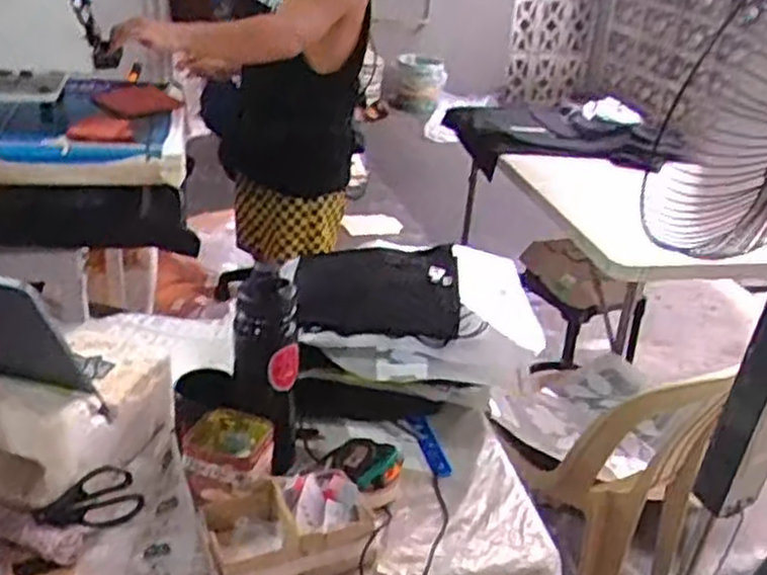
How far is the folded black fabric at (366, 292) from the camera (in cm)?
117.0
